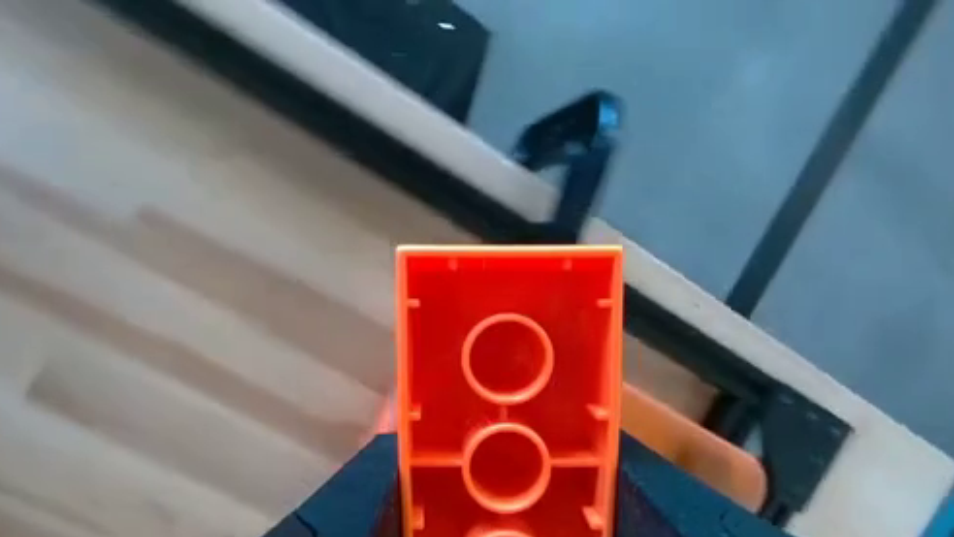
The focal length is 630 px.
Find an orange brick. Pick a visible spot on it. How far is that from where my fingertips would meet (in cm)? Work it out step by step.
Where the fingertips would meet: pixel (495, 457), depth ≈ 10.9 cm
Orange brick: pixel (507, 456), depth ≈ 9.1 cm
Ahead = object depth - fingertip depth = 9.1 - 10.9 = -1.8 cm
Right of the fingertips ≈ 0.0 cm
Down from the fingertips ≈ -0.3 cm
Straight-line distance = √(ahead² + right² + down²) = √((-1.8)² + 0.0² + (-0.3)²) = 1.8 cm
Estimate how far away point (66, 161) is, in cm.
29.8
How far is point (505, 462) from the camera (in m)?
0.091
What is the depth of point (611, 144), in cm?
30.1
